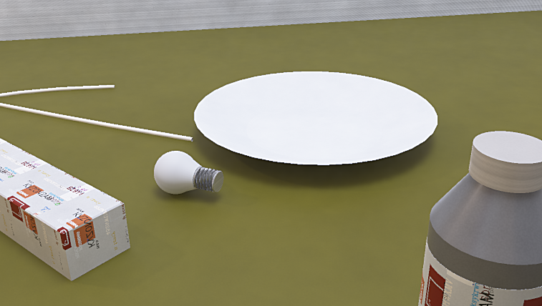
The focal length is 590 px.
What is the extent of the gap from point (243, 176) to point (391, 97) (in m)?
0.19

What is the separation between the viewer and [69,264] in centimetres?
34.9

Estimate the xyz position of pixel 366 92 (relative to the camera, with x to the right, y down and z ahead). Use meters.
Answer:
(0.098, -0.062, 0.599)

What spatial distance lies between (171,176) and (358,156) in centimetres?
15.5

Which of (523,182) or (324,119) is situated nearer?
(523,182)

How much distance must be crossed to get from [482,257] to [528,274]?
0.062 feet

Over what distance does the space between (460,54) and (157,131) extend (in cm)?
42.6

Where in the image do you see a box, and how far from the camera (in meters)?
(43, 206), 0.365 meters

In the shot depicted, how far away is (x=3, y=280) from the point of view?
14.04 inches

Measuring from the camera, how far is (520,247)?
229mm

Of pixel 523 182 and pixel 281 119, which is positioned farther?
pixel 281 119

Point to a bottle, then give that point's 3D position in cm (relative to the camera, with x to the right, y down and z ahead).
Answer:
[495,236], at (8.8, 3.3, 23.1)

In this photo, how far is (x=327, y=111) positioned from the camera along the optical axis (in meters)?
0.58

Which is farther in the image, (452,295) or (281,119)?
(281,119)

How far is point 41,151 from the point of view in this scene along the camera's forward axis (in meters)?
0.52

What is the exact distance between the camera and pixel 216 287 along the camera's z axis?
1.146ft

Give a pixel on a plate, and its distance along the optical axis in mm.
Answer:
(316, 118), 567 mm

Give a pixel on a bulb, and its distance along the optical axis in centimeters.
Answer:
[185,174], 42.9 centimeters

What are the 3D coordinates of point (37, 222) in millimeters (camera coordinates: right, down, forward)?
(-142, 42, 357)

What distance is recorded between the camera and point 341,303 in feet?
1.10

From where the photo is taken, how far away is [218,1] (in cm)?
87.7
